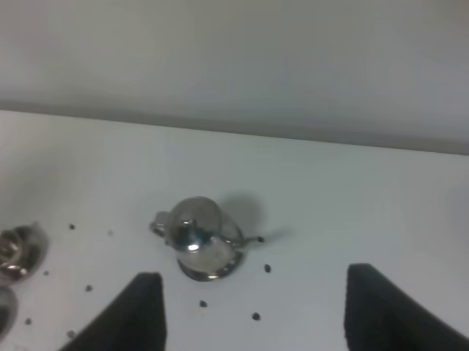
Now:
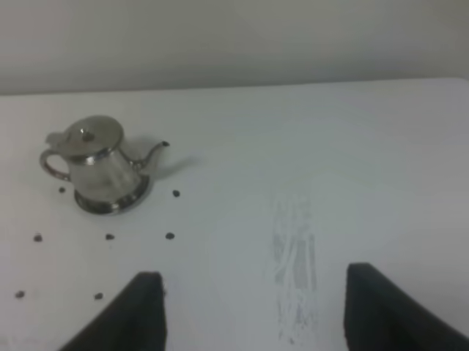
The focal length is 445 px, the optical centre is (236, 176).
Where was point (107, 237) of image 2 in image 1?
[201, 304]
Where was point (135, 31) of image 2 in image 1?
[247, 80]
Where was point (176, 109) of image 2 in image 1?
[279, 163]
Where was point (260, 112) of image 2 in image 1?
[366, 181]
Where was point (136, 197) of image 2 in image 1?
[231, 268]
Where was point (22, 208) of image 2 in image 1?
[134, 255]
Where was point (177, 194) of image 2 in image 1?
[268, 270]
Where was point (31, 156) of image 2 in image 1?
[145, 198]
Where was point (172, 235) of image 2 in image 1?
[259, 317]
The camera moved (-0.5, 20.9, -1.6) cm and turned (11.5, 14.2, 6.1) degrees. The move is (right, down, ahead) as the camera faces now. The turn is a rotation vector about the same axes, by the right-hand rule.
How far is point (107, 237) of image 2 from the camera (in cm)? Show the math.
Match in image 1: (201, 304)
Lens distortion: small
With the camera's turn undone = (201, 304) rotated by (-11.5, -14.2, -6.1) degrees = (98, 428)
Shift in y = 428 − 237 = 191 px
Pixels from centre = 428 − 176 = 252 px
Depth = (focal length × move down − pixels from centre × move ahead) / shift = (445 × 20.9 − 252 × (-1.6)) / 191 = (9300.5 − (-403.2)) / 191 = 9703.7 / 191 = 50.8 cm
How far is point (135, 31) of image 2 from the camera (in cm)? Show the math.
Match in image 1: (247, 80)
Lens distortion: small
With the camera's turn undone = (247, 80) rotated by (-11.5, -14.2, -6.1) degrees = (130, 175)
Shift in y = 175 − 31 = 144 px
Pixels from centre = 175 − 176 = -1 px
Depth = (focal length × move down − pixels from centre × move ahead) / shift = (445 × 20.9 − (-1) × (-1.6)) / 144 = (9300.5 − 1.6) / 144 = 9298.9 / 144 = 64.6 cm
